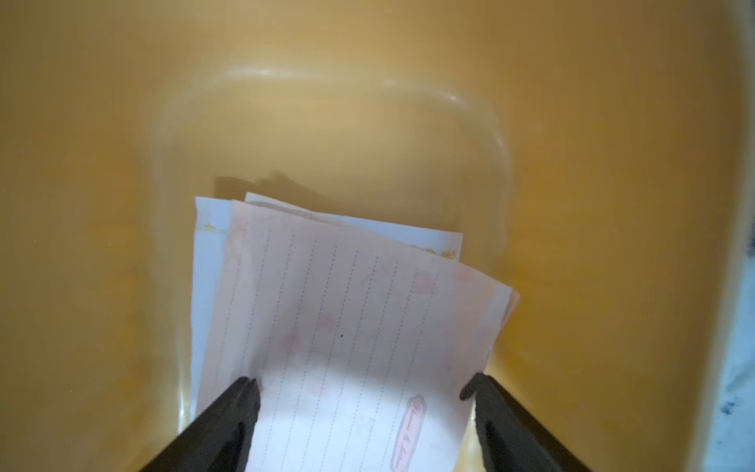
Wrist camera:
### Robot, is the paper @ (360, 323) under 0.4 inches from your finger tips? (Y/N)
N

